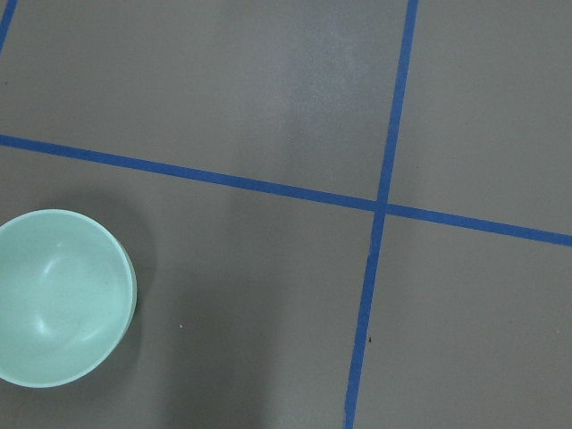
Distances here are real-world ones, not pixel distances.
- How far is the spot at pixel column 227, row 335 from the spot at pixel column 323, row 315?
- ~3.4 in.
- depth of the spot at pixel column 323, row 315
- ~14.5 in.
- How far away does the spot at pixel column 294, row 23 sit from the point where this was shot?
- ~16.1 in.
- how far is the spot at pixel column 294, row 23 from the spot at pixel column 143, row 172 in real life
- ~8.2 in.
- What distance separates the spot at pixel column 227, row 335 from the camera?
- ~14.4 in.
